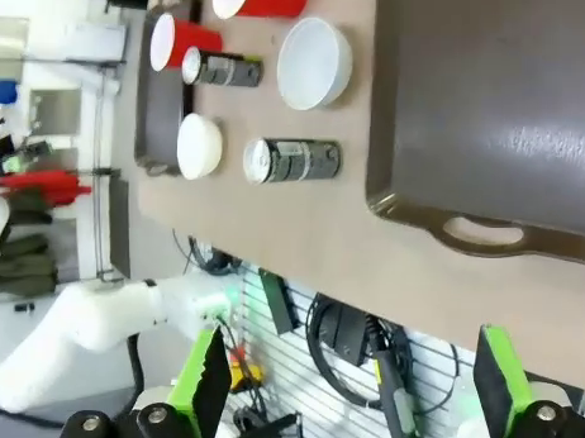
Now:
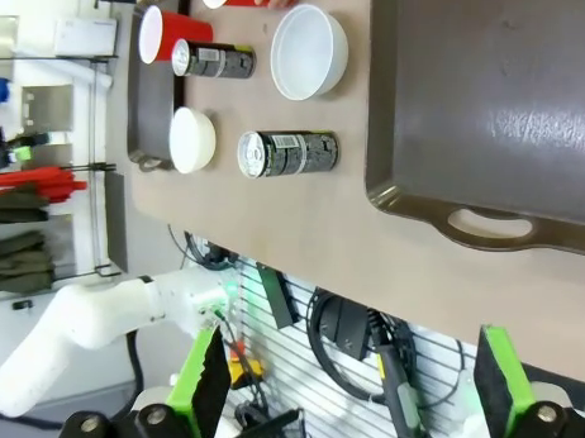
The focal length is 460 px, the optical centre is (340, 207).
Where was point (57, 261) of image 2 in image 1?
[60, 265]
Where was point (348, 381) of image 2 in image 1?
[346, 387]
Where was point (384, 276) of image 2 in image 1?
[381, 281]
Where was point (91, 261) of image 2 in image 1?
[94, 266]
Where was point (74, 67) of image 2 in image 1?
[82, 72]
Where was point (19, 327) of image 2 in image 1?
[20, 328]
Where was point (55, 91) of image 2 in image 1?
[63, 95]
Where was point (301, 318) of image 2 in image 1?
[301, 324]
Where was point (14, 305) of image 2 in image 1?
[16, 307]
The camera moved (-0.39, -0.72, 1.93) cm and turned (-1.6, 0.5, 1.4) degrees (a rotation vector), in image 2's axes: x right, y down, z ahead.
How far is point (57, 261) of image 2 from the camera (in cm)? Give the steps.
In image 1: (60, 265)
Lens distortion: too large to triangulate
Depth ≈ 385.5 cm
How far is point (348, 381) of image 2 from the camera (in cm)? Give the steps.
In image 1: (346, 387)
Lens distortion: too large to triangulate
Depth ≈ 80.1 cm
